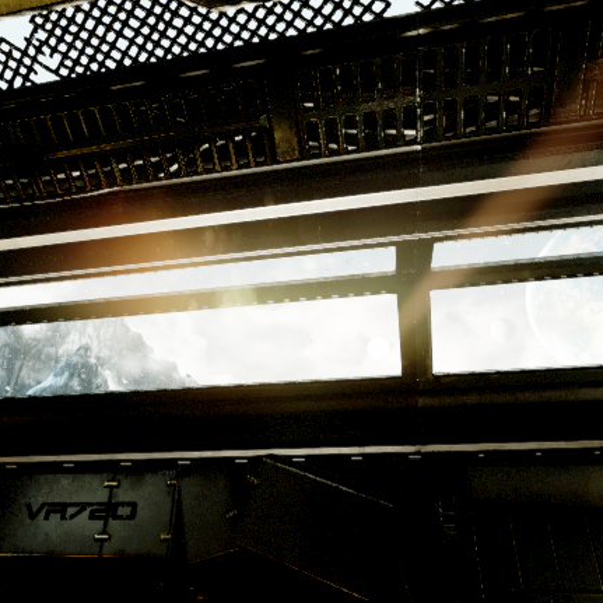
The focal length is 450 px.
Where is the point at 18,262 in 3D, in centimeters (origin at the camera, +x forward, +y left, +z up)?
(260, 164, 22)

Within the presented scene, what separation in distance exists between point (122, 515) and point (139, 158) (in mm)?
2603

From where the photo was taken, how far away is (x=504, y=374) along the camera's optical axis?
9.32 feet

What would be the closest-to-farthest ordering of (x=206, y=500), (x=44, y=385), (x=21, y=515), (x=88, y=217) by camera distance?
(x=88, y=217)
(x=206, y=500)
(x=21, y=515)
(x=44, y=385)

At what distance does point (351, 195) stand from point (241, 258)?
2.53 feet

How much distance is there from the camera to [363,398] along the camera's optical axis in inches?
119

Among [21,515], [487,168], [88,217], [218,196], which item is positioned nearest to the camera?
[487,168]

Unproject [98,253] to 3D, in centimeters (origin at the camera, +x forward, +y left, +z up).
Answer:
(252, 114, 26)

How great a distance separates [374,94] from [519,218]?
3.19ft

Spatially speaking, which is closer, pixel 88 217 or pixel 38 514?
pixel 88 217

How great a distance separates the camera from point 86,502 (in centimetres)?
335

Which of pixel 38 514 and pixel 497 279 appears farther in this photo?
pixel 38 514

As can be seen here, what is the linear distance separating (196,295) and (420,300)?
1432 millimetres

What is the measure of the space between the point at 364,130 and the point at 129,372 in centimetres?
5511

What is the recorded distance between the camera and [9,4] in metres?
1.87

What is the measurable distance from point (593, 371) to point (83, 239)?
3.09 meters

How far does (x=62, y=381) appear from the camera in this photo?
3741 centimetres

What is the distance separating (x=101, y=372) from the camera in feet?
137

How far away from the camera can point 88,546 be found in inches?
126

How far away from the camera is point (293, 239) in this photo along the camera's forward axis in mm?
2404

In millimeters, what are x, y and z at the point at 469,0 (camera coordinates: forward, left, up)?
(1765, -636, 1135)

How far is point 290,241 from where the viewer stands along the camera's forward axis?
2415 mm

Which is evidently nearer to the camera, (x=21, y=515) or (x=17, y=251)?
(x=17, y=251)
